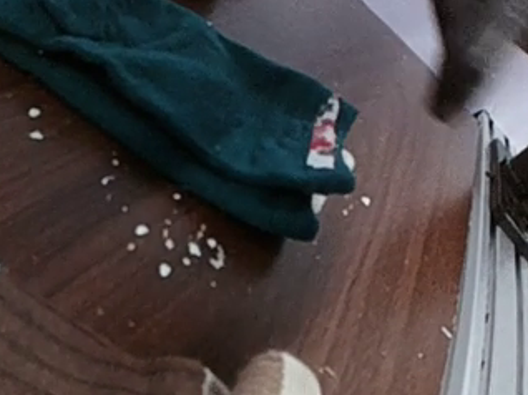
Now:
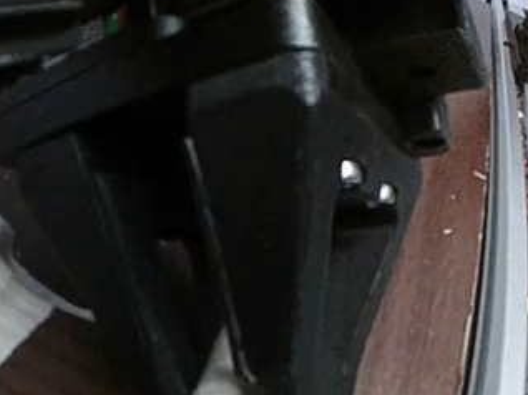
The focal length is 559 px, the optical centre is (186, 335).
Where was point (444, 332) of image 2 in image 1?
out of view
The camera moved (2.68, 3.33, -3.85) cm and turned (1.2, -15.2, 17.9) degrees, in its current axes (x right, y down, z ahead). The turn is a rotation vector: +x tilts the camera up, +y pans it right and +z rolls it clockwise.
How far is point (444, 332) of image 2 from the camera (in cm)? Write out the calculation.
Same point in image 1: out of view, so can't triangulate
Estimated depth ≈ 16.3 cm
